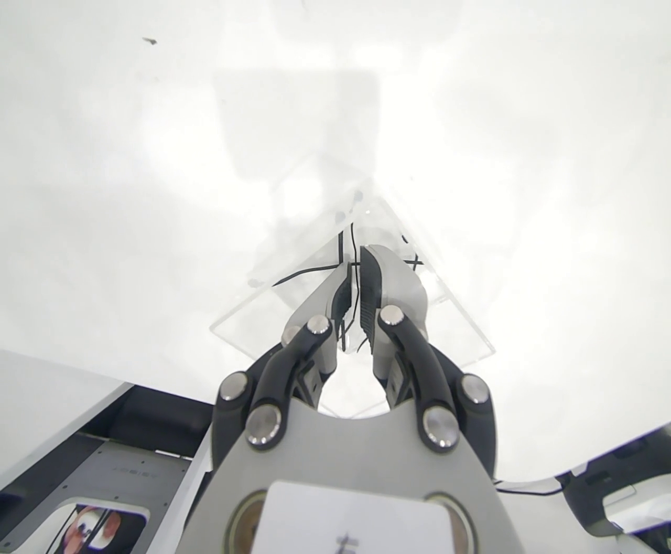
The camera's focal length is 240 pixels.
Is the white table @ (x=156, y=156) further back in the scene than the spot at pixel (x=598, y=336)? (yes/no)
no
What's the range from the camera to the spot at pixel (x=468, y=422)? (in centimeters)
6.1 cm
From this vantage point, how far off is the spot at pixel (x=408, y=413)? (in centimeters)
6.0 cm
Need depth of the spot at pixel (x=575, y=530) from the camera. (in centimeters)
219.1 cm
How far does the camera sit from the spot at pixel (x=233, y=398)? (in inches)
2.6 in
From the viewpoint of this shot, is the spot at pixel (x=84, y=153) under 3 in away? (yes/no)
no
